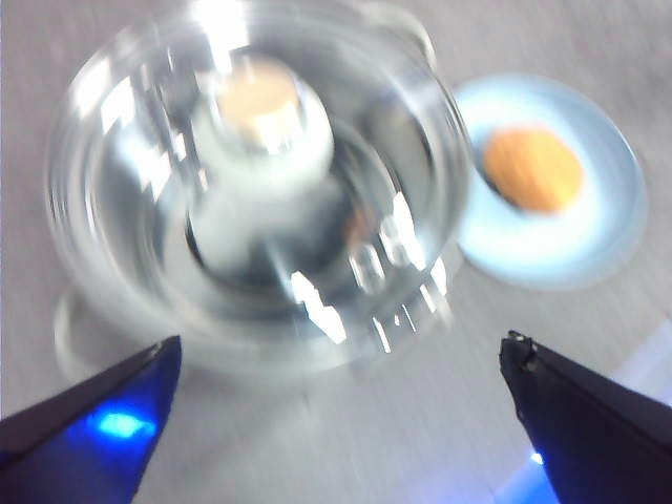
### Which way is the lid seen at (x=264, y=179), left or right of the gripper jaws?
Left!

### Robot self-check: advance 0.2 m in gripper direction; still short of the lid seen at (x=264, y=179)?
no

